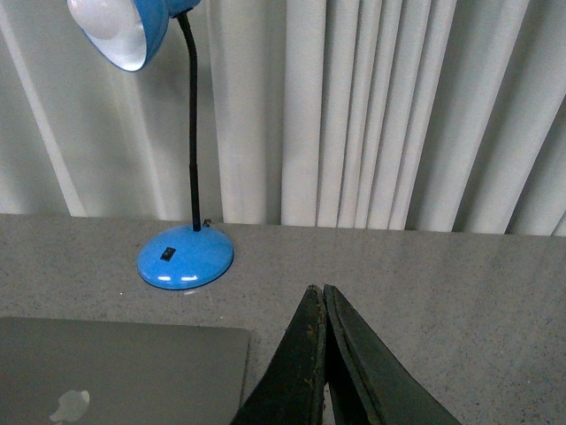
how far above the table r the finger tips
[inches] about 10.4 inches
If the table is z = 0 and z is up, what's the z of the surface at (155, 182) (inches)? about 3.0 inches
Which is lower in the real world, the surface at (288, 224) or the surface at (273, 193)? the surface at (288, 224)
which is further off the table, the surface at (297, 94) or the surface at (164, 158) the surface at (297, 94)
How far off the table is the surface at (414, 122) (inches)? about 7.6 inches
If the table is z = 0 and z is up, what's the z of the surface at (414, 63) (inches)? about 10.7 inches
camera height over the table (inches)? about 13.2 inches
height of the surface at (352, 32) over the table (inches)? about 12.1 inches
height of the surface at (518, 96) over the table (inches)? about 9.0 inches
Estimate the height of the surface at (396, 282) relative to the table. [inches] about 0.0 inches
